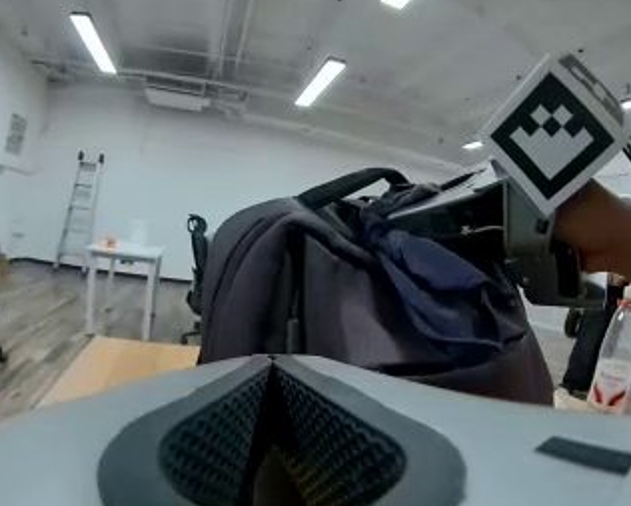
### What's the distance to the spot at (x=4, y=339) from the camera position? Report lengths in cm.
160.8 centimetres

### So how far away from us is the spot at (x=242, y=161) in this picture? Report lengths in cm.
458.1 centimetres

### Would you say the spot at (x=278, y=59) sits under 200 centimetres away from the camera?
nope

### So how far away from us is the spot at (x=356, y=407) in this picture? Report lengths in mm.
81 millimetres

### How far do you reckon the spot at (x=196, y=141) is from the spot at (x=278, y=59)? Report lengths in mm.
1818 millimetres

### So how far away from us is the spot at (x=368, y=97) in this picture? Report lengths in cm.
491.0 centimetres

